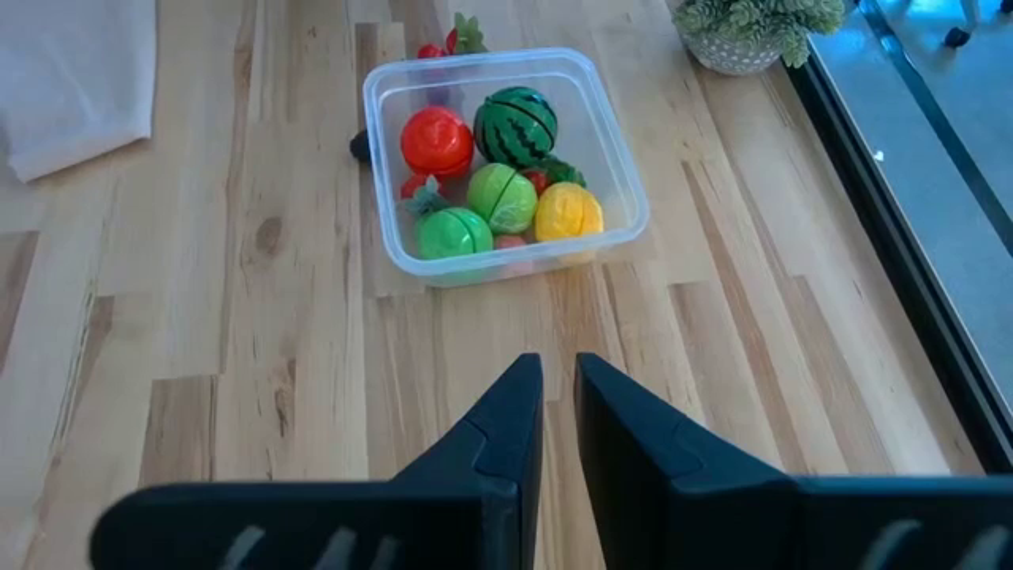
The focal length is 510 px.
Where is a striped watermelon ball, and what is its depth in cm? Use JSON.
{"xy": [515, 116], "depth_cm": 38.2}
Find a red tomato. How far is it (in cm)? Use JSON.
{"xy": [437, 143], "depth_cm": 40.2}
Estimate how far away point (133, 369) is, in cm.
34.3
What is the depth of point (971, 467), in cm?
36.1
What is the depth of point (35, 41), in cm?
44.8
